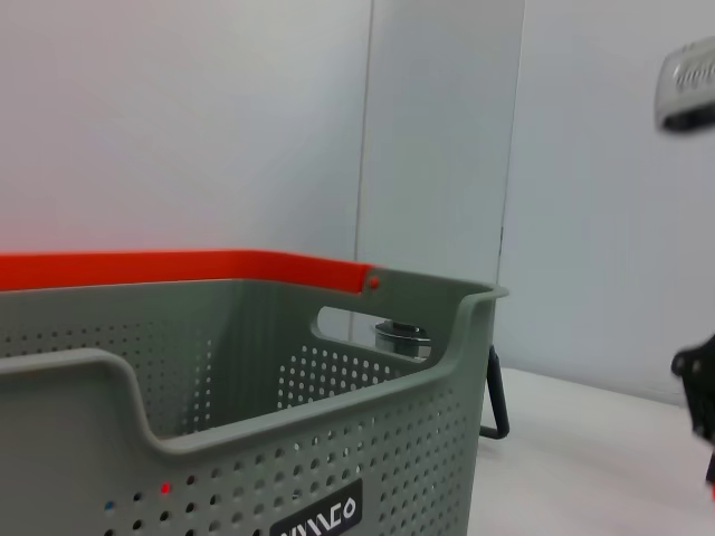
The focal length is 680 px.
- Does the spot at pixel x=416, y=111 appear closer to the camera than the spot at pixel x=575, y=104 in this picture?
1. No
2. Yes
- 2. Yes
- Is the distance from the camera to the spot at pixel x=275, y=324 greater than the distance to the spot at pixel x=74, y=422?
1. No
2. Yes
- 2. Yes
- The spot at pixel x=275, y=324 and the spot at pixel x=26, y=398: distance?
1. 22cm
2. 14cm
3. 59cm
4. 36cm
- 4. 36cm
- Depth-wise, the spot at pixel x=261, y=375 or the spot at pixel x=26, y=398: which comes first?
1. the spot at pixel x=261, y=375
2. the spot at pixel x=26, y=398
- 2. the spot at pixel x=26, y=398
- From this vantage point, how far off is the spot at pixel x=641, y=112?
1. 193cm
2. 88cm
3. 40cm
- 2. 88cm
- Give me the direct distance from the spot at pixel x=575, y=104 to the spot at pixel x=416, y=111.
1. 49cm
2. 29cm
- 2. 29cm
